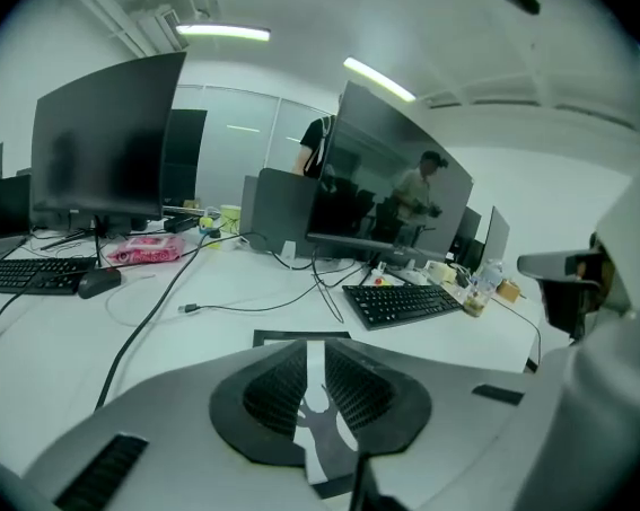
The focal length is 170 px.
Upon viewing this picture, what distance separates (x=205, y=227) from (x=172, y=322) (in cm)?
34.6

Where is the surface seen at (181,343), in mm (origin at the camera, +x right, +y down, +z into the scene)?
(-181, 116, 168)

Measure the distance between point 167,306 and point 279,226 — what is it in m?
0.345

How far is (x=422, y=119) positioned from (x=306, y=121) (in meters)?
2.638

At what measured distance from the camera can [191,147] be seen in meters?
0.490

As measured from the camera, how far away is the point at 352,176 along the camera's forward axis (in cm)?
35.4

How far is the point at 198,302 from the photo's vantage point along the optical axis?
0.246m

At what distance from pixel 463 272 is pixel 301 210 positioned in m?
0.992

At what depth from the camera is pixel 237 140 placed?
7.164 ft

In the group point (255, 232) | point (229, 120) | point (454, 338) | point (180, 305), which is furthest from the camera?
point (229, 120)

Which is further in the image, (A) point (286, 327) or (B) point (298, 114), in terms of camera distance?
(B) point (298, 114)

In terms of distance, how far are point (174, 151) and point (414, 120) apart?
4.294 metres

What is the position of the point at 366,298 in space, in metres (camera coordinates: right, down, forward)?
(0.104, 0.096, 0.368)

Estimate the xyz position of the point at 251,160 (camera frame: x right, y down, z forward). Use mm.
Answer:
(-1077, -1516, 2379)

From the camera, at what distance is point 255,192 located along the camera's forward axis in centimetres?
46.1

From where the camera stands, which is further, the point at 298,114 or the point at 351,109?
the point at 298,114

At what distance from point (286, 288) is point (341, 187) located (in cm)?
25.2

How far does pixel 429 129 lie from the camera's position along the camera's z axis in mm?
2772

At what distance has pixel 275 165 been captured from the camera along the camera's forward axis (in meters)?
2.528

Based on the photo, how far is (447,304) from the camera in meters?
0.453

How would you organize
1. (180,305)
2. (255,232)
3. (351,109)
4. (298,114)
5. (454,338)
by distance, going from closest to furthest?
(180,305) → (351,109) → (454,338) → (255,232) → (298,114)

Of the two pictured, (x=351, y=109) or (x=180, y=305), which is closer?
(x=180, y=305)

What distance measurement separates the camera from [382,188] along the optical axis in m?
0.392
